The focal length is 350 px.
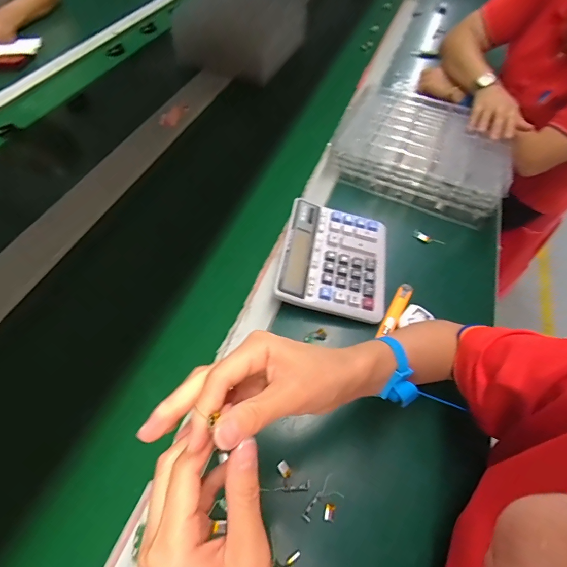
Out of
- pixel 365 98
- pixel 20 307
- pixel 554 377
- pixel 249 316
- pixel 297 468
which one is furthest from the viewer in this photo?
pixel 365 98

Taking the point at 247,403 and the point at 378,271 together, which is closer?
the point at 247,403

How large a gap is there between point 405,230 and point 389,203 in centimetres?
6.2

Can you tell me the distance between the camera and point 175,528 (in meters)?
0.178

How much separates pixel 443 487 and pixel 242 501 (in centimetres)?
28.3

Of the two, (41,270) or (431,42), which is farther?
(431,42)

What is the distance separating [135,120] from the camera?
0.994 metres

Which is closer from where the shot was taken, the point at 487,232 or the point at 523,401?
the point at 523,401

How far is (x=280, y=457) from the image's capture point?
38.6 centimetres

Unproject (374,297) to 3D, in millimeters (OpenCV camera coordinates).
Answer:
(128, 20, 485)

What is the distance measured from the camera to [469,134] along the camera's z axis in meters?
0.618

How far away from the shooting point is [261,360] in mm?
237

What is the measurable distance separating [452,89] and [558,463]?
804 millimetres

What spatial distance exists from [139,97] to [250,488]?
3.430 ft

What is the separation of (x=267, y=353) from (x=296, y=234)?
0.317 meters

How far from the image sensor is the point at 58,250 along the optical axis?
58.4cm

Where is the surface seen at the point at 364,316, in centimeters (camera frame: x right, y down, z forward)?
(11.1, 4.6, 47.6)

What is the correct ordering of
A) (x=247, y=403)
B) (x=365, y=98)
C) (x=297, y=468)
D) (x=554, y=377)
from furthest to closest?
(x=365, y=98)
(x=297, y=468)
(x=554, y=377)
(x=247, y=403)

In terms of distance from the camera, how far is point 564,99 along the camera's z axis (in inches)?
26.76

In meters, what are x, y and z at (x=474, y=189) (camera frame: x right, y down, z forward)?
(0.307, -0.151, 0.555)

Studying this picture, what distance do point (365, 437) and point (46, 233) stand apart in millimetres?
577

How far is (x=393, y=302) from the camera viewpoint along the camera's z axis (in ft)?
1.722

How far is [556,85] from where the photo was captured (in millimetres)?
680
